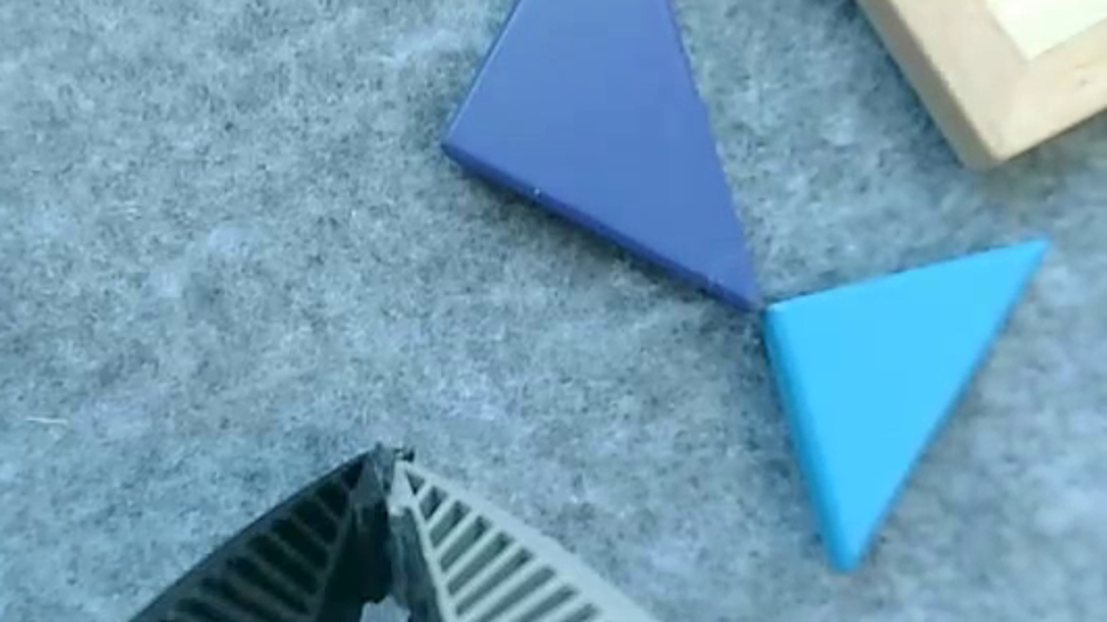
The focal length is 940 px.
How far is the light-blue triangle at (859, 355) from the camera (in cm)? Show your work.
Real span ~ 2.4 cm
Endpoints: (773, 303), (949, 410)
Span in pixels = sqrt((949 - 773)**2 + (410 - 303)**2) = 206 px
Distance from the camera = focal length * real span / span in pixels = 940 * 2.4 / 206 = 11.0 cm
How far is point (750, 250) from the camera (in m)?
0.126
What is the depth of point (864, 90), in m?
0.125
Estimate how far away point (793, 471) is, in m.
0.123
